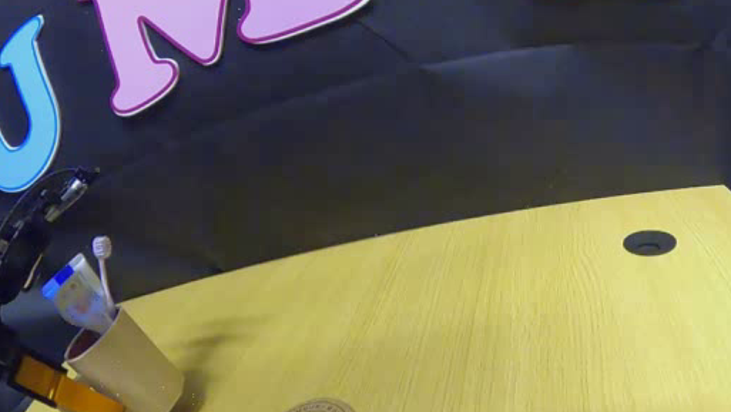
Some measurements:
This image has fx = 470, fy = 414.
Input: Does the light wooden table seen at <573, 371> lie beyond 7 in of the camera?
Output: Yes.
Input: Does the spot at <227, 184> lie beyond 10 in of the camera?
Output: Yes.
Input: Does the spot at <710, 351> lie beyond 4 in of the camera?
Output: Yes.
